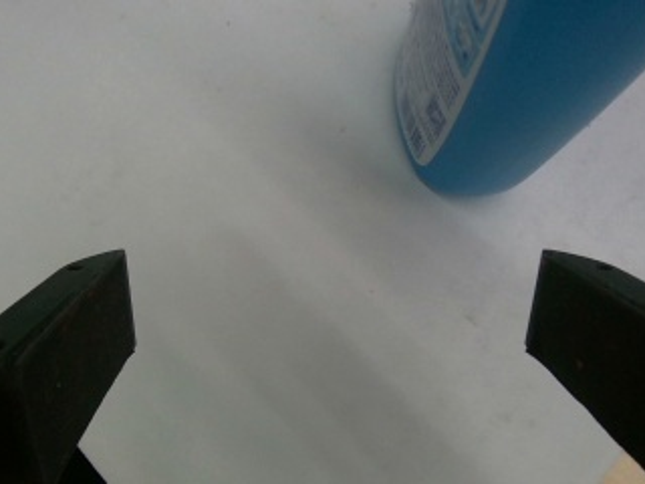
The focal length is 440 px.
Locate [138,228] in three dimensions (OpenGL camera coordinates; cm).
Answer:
(-7.8, 0.6, -18.0)

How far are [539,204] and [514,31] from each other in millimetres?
102

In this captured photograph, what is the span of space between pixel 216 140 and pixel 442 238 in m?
0.10

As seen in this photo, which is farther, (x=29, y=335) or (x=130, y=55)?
(x=130, y=55)

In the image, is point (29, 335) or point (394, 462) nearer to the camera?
point (29, 335)

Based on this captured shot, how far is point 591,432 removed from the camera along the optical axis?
6.39 inches

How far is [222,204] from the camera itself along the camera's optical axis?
182 mm

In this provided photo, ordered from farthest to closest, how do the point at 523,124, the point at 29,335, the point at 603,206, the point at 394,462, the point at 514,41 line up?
the point at 603,206, the point at 394,462, the point at 523,124, the point at 514,41, the point at 29,335

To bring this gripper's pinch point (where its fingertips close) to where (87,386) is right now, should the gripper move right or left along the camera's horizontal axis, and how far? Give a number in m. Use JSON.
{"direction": "left", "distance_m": 0.041}

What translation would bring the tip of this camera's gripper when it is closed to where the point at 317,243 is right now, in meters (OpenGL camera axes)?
(-0.003, 0.006, -0.066)

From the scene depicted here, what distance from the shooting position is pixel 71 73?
197mm

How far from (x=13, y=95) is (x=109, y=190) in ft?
0.23

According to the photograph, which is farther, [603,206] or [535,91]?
[603,206]

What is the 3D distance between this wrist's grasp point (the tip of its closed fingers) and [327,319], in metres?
0.06

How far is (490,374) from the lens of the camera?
0.548 ft

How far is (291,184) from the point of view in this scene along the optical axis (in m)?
0.18

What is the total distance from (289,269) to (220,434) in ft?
0.22

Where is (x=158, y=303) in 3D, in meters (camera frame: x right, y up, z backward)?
(-0.067, -0.025, -0.173)

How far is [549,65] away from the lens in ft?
0.33

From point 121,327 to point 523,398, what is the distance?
14.4 cm

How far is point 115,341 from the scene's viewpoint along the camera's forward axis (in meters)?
0.08

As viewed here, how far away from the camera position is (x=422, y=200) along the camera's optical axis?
0.18m

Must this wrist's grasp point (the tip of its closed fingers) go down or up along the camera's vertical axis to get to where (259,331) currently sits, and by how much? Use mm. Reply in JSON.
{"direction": "down", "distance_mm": 29}

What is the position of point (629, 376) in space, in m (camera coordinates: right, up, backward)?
(0.050, -0.022, -0.075)

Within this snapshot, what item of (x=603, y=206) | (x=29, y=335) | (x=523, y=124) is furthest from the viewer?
(x=603, y=206)

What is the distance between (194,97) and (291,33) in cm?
5.4

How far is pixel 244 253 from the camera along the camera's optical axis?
0.18m
